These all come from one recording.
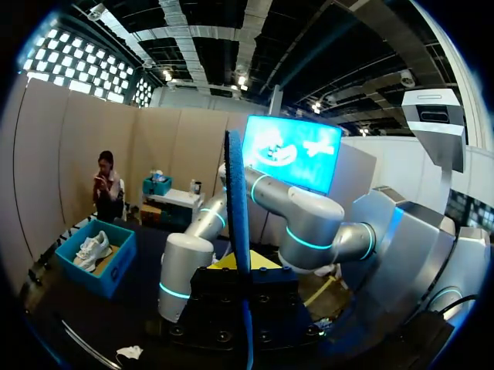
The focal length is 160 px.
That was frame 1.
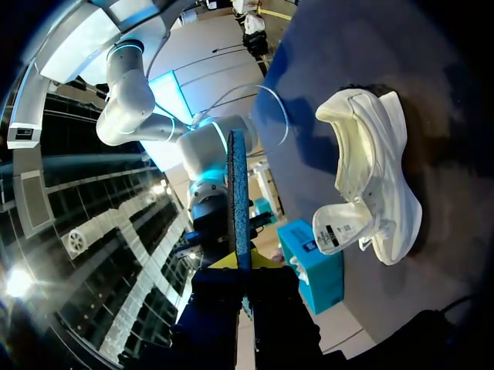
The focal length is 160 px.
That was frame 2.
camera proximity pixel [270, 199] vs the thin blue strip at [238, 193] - The thin blue strip at [238, 193].
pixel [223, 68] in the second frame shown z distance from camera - 1.8 m.
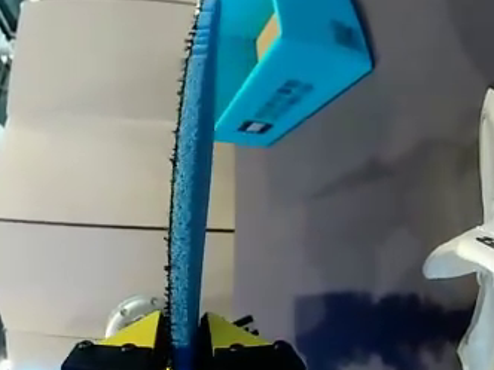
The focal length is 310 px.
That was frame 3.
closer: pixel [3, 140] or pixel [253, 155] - Pixel [253, 155].
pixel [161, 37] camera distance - 1.7 m.
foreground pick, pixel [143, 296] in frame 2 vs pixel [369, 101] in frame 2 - Pixel [369, 101] in frame 2.
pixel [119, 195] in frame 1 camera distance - 1.5 m.
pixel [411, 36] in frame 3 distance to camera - 0.3 m.
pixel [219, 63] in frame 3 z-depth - 0.7 m.
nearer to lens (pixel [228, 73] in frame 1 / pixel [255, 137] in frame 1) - Pixel [255, 137] in frame 1.
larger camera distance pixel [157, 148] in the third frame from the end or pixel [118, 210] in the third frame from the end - Pixel [157, 148] in the third frame from the end.
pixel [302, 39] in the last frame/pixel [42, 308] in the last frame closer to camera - Pixel [302, 39] in the last frame.
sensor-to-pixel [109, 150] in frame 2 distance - 3.4 m.
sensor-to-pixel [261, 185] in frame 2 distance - 2.1 m.
